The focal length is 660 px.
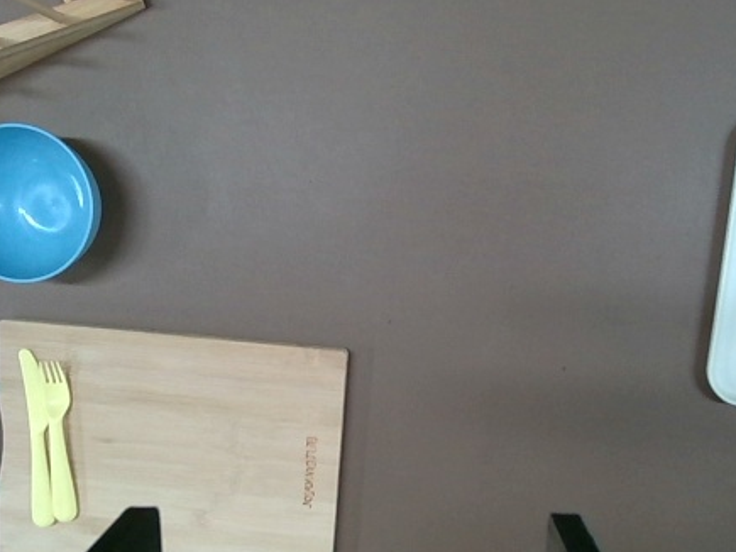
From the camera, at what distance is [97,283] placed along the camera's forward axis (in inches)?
24.72

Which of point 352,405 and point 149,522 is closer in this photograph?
point 149,522

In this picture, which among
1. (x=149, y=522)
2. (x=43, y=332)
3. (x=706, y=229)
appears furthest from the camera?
(x=43, y=332)

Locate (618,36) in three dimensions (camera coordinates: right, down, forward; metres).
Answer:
(0.221, -0.211, 0.574)

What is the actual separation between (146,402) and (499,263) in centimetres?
35.5

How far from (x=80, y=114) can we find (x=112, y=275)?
5.90 inches

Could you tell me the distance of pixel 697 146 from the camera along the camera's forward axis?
1.891 ft

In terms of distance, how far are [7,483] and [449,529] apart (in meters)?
0.431

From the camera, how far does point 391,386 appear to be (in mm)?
614

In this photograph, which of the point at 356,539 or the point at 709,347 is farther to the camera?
the point at 356,539

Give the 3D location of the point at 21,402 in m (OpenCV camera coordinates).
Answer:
(-0.330, 0.120, 0.631)

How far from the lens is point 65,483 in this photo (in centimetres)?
62.8

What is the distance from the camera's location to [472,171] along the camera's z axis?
0.593 metres

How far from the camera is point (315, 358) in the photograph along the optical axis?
0.603 meters

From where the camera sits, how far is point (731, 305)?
1.902ft

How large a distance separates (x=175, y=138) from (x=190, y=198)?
57mm

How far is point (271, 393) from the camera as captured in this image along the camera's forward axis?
0.609 metres

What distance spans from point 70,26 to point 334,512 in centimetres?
49.5

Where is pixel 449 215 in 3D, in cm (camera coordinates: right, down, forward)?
(7.4, -5.4, 59.8)

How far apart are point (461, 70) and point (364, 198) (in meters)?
0.143

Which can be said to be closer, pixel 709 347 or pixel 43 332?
pixel 709 347

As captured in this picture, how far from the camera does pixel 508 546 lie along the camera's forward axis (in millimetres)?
616

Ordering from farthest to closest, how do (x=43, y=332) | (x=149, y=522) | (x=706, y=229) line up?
(x=43, y=332), (x=706, y=229), (x=149, y=522)
